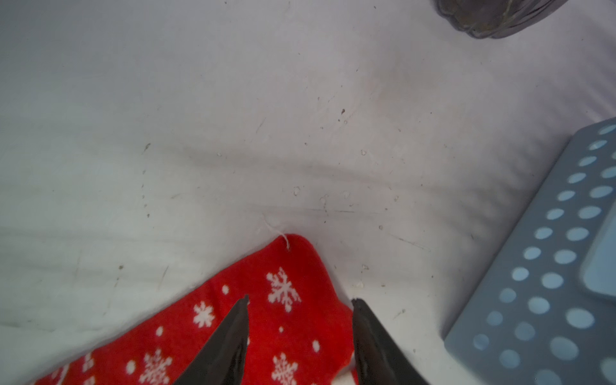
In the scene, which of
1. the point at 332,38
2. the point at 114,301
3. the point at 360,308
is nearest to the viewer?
the point at 360,308

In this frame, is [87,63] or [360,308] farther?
[87,63]

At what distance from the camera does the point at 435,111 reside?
0.159 m

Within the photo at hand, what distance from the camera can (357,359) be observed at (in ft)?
0.287

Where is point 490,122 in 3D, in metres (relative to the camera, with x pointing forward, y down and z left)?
(0.164, -0.048, -0.142)

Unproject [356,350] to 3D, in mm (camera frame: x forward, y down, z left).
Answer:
(90, 63, -22)

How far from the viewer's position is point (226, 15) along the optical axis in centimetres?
14.7

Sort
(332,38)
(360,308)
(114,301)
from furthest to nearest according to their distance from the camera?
1. (332,38)
2. (114,301)
3. (360,308)

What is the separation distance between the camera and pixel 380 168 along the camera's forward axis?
149 millimetres

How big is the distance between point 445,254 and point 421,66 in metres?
0.130

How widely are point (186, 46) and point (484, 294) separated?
24.3cm

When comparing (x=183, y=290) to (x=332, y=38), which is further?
(x=332, y=38)

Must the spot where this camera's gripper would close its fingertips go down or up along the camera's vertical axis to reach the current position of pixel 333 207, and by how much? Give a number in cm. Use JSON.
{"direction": "up", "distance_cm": 4.0}

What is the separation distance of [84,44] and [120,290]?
5.61 inches

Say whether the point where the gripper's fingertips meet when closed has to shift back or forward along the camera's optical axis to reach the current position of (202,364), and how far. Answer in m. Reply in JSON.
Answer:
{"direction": "back", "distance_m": 0.033}

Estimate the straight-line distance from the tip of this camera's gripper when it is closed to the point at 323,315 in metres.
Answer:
0.040

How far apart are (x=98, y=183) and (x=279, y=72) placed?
0.128m

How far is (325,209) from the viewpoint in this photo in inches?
5.57

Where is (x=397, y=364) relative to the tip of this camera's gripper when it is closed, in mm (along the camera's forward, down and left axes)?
(-33, -3, -27)

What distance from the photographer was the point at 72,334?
0.117 m

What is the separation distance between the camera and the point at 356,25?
15.9 cm

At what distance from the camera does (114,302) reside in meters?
0.121

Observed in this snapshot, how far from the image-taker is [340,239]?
14.1 cm

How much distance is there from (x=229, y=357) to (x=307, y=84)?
0.145 metres

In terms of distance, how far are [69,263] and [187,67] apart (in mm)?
128

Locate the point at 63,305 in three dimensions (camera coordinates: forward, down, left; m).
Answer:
(0.118, 0.059, 0.132)
